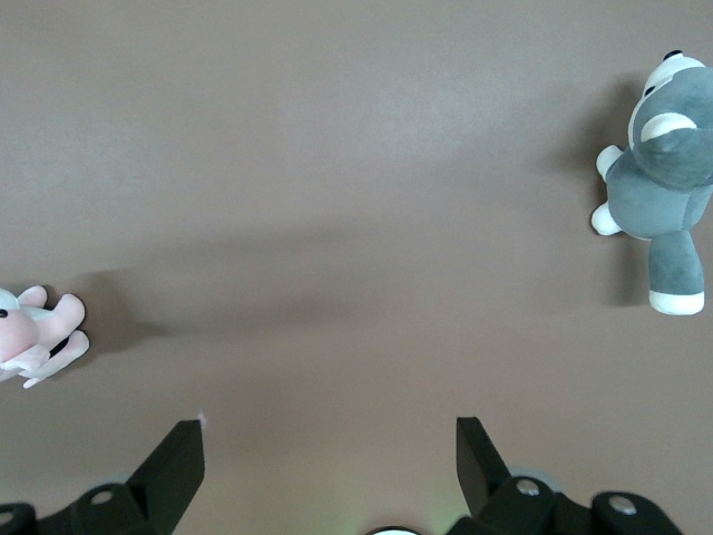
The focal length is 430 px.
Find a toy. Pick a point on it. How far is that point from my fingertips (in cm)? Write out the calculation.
Where the fingertips would meet: at (330, 426), depth ≈ 16.4 cm
Toy: at (33, 329), depth ≈ 52.8 cm
Ahead = object depth − fingertip depth = 52.8 − 16.4 = 36.4 cm
Right of the fingertips ≈ -39.1 cm
Down from the fingertips ≈ 1.5 cm
Straight-line distance = √(ahead² + right² + down²) = √(36.4² + (-39.1)² + 1.5²) = 53.4 cm
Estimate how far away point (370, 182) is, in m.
0.559
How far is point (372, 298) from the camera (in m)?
0.594
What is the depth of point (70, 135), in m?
0.557
